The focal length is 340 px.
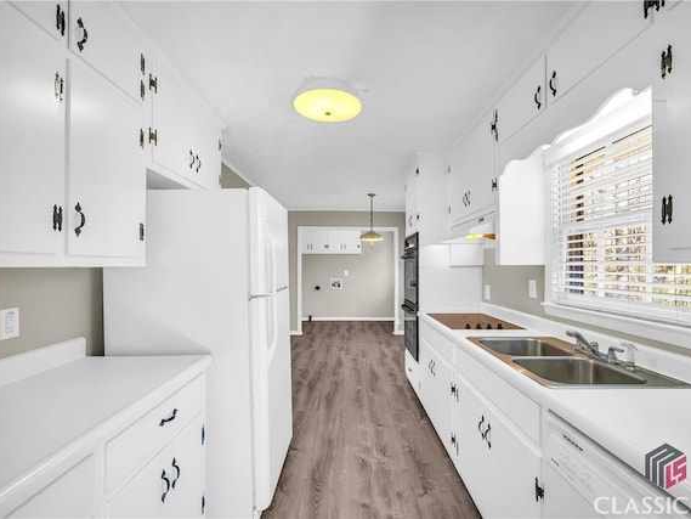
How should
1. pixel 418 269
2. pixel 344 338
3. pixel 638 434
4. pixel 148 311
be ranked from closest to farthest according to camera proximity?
1. pixel 638 434
2. pixel 148 311
3. pixel 418 269
4. pixel 344 338

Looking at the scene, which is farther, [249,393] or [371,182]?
[371,182]

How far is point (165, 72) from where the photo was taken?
1.85 meters

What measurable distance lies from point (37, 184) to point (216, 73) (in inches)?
46.9

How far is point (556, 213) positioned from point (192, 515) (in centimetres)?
246

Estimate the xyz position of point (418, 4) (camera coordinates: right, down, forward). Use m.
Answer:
(0.30, -1.06, 1.40)

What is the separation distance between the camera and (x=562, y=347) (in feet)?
5.77

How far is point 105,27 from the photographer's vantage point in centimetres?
141

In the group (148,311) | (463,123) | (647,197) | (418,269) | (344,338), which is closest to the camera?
(647,197)

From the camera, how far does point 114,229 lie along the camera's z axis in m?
1.46

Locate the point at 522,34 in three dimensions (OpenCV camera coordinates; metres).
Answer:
(0.83, -1.05, 1.56)

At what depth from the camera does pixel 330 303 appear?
769 centimetres

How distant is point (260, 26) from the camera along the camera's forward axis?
155 centimetres

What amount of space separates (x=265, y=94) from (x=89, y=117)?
1101 millimetres

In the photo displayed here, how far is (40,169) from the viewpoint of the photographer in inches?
43.9

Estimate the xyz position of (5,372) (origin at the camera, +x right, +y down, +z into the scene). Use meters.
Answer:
(-1.25, 0.41, 1.29)

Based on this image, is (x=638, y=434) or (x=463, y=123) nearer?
(x=638, y=434)

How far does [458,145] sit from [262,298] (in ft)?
7.06

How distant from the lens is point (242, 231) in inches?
67.6

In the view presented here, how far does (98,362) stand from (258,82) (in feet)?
5.56

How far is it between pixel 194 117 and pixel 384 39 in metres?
1.29

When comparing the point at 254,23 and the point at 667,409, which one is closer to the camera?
the point at 667,409

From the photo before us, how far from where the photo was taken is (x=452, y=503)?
6.20 feet
